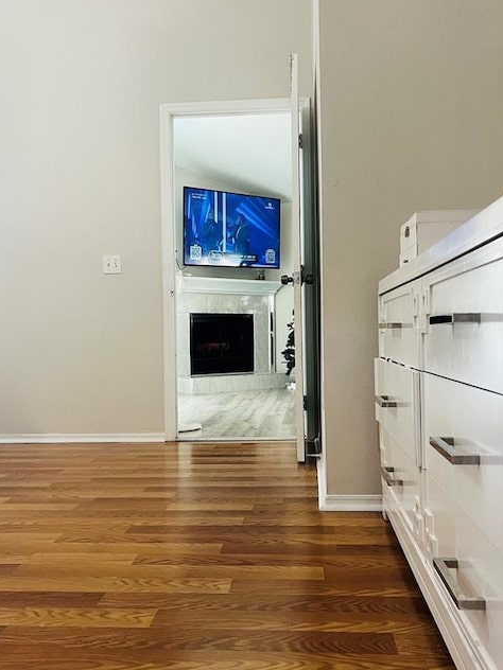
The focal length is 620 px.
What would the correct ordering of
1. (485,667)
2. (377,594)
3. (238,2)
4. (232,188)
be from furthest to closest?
(232,188)
(238,2)
(377,594)
(485,667)

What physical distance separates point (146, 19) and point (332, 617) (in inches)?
142

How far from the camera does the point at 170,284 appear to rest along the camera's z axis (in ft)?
12.2

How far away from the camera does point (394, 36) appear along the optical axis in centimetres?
208

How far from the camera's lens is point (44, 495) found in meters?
2.53

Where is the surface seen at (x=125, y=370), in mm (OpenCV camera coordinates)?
(-772, 217, 3801)

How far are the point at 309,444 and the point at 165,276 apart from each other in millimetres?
1347

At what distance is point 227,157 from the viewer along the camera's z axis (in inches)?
254

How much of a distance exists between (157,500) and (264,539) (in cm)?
63

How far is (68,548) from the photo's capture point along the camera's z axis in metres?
1.87

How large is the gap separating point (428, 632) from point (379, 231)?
1.29m

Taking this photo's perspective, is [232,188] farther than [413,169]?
Yes

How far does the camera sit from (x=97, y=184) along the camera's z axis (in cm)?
381

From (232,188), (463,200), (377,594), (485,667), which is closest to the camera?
(485,667)

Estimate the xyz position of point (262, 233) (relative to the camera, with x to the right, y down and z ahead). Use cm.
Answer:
(13, -120, 731)

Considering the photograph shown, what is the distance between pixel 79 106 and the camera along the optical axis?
12.5 ft

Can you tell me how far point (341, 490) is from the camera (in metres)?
2.18

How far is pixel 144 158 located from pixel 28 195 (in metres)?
0.78

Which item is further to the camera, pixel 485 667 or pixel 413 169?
pixel 413 169

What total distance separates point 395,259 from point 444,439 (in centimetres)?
114

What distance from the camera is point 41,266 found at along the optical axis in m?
3.86

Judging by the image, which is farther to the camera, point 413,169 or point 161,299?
point 161,299

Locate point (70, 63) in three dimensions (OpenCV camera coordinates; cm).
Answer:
(-112, -169, 381)
